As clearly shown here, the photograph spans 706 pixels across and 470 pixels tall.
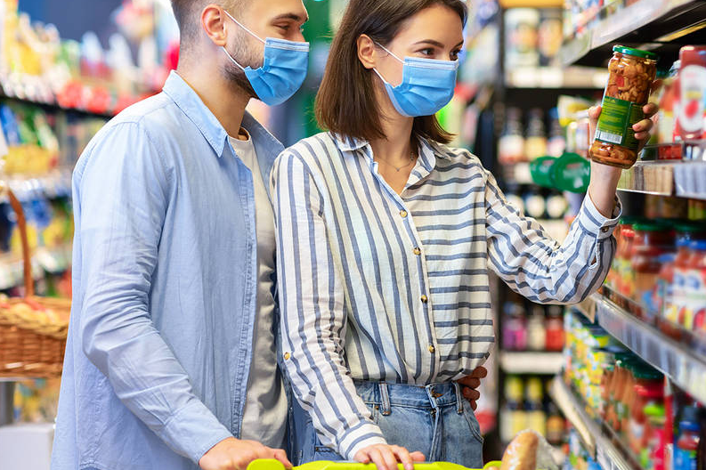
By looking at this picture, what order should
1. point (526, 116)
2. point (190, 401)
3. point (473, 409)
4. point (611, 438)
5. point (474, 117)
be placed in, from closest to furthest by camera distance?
point (190, 401), point (473, 409), point (611, 438), point (526, 116), point (474, 117)

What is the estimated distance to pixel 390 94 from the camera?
219 cm

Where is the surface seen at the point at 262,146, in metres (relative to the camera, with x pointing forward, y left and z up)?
(2.47, 0.21, 0.20)

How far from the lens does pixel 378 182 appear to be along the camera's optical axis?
7.08ft

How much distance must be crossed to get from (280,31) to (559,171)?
2.52 feet

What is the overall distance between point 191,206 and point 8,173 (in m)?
2.81

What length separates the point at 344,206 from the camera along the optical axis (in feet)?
6.95

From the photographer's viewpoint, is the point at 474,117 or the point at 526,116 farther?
the point at 474,117

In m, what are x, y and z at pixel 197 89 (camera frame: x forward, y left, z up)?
(2.33, 0.34, 0.31)

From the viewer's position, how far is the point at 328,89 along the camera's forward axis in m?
2.25

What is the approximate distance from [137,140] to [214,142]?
19 cm

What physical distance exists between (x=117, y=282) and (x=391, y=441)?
585mm

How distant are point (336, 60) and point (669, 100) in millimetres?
680

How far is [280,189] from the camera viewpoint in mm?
2108

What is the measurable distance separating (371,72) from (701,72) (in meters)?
0.66

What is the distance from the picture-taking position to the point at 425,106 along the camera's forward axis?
7.07ft

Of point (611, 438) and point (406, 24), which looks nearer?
point (406, 24)

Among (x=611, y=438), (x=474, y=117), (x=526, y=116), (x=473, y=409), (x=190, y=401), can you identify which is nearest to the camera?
(x=190, y=401)

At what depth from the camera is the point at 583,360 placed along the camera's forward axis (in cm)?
313

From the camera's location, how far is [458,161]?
2271 millimetres

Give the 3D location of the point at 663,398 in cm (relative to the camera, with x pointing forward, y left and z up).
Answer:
(234, -68, -36)

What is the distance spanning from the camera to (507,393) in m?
5.62

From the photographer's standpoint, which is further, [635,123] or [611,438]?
[611,438]
